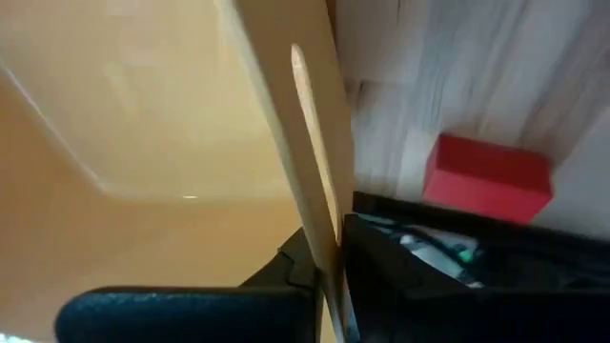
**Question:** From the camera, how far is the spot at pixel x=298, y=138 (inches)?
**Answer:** Maybe 2.4 in.

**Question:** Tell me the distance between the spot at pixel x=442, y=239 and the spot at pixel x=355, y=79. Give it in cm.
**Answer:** About 14.0 cm apart.

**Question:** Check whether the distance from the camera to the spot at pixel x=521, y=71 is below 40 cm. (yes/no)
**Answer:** yes

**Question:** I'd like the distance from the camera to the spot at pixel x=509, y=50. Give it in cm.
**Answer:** I'd say 14.3 cm.

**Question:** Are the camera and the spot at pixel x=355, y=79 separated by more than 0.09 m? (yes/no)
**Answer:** yes

